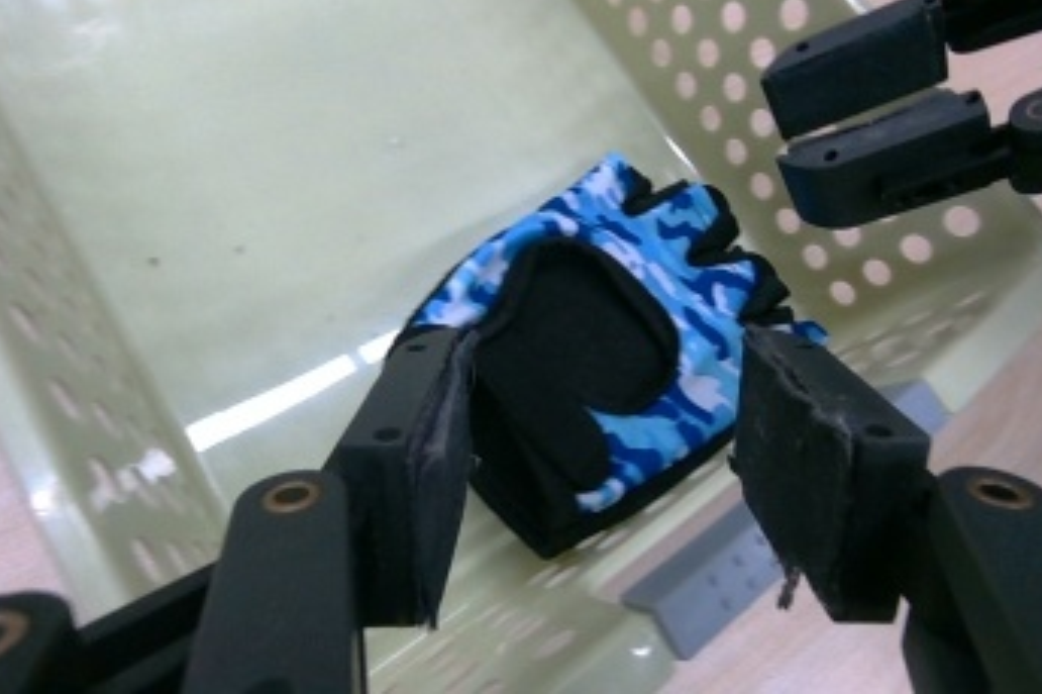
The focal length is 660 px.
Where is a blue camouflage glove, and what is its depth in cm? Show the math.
Pixel: (604, 295)
Edges: (514, 225), (690, 472)
Size in the image = sqrt((690 - 514)^2 + (472 - 225)^2) = 303 px
True size ≈ 8.0 cm
Distance = focal length * true size / size in the image = 660 * 8.0 / 303 = 17.4 cm
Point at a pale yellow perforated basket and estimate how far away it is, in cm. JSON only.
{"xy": [231, 143], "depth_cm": 20.2}
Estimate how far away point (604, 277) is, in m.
0.185
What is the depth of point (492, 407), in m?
0.157
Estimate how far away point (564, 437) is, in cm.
16.0
